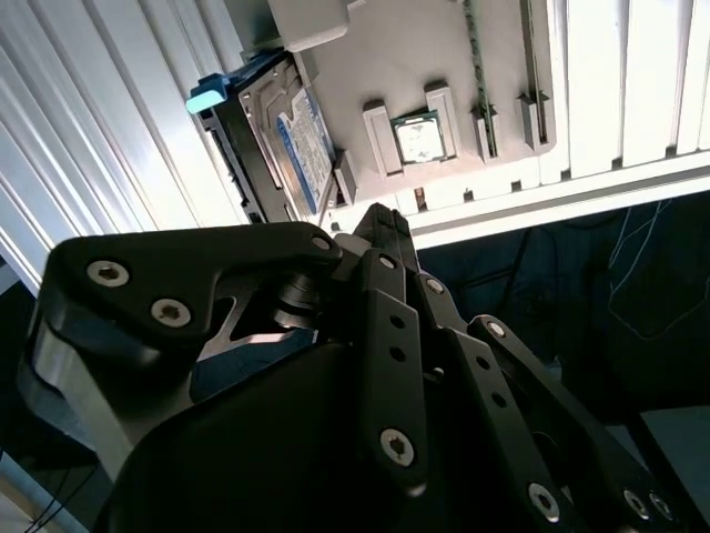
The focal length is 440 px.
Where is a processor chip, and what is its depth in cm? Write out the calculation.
Position in the image: (417, 133)
Endpoints: (414, 116), (423, 161)
Size in the image = sqrt((423 - 414)^2 + (161 - 116)^2) = 46 px
Physical size ≈ 3.4 cm
Distance from the camera = focal length * physical size / size in the image = 440 * 3.4 / 46 = 32.5 cm
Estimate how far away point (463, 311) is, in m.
1.457
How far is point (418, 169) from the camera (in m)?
0.354
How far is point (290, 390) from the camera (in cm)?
7.7
